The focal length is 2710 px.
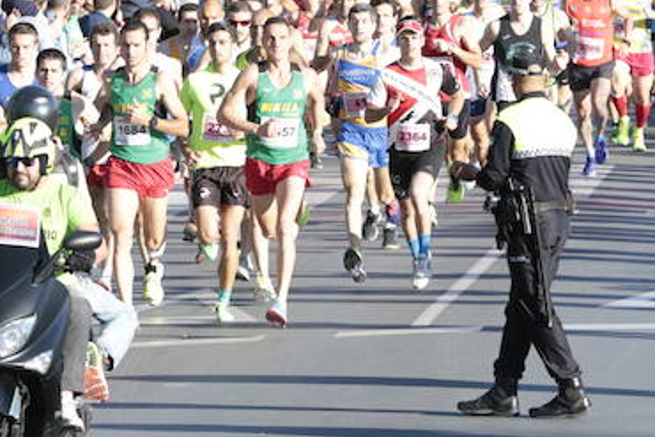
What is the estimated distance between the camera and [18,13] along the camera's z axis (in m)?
20.5

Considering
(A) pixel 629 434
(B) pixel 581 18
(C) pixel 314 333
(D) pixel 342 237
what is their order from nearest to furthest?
(A) pixel 629 434 → (C) pixel 314 333 → (D) pixel 342 237 → (B) pixel 581 18

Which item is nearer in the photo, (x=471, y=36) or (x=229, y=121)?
(x=229, y=121)

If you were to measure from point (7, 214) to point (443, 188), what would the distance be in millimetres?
11249

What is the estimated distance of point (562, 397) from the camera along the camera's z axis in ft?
39.4

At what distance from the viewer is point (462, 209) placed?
20157 millimetres

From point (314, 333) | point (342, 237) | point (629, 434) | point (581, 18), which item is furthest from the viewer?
point (581, 18)

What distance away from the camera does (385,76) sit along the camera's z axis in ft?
54.3

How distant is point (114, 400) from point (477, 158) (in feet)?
27.4

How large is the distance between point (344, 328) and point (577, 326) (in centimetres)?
125

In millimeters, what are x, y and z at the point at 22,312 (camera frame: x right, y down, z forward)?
(-1151, 353, 10269)

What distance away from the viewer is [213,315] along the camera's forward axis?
596 inches

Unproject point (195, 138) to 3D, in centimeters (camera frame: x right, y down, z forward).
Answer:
(-74, -45, 1523)

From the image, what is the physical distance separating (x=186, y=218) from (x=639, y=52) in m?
5.37

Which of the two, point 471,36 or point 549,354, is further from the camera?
point 471,36

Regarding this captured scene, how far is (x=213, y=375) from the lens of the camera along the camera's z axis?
13.2 metres

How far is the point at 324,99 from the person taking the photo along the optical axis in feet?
57.3

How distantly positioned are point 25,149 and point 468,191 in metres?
10.7

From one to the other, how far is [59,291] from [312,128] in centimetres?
523

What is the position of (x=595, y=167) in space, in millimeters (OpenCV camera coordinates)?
(2170, -415, 21923)

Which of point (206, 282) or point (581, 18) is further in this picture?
point (581, 18)

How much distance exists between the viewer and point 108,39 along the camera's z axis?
15.3 metres

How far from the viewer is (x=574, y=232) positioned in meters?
18.4
